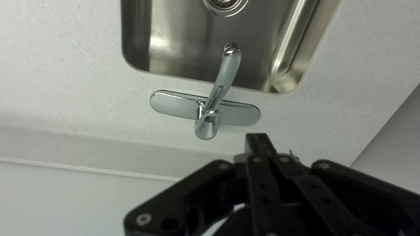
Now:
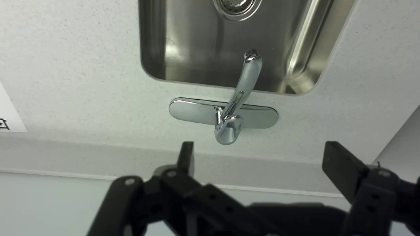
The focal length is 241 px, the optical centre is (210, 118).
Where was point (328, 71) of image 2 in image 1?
[310, 71]
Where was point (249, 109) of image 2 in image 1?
[231, 105]
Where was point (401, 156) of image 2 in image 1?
[378, 160]
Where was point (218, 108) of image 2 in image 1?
[200, 103]
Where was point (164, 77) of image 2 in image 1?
[147, 69]
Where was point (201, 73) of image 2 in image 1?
[185, 68]
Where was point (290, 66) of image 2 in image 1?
[275, 65]
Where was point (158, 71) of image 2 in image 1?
[141, 63]
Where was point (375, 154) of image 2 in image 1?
[353, 156]
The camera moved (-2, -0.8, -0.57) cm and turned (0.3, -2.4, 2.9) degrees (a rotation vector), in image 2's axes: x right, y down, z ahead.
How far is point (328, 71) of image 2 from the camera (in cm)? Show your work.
Same point in image 1: (310, 71)
Lens distortion: small
Corrected for the turn = (310, 71) rotated by (-0.3, 2.4, -2.9) degrees = (319, 66)
Shift in x = 319 - 328 = -9 px, too small to triangulate
Estimated depth ≈ 50.4 cm
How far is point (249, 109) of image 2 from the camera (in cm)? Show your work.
Same point in image 1: (231, 105)
Lens distortion: small
Corrected for the turn = (231, 105) rotated by (-0.3, 2.4, -2.9) degrees = (241, 105)
Shift in x = 241 - 249 = -8 px, too small to triangulate
Estimated depth ≈ 55.1 cm
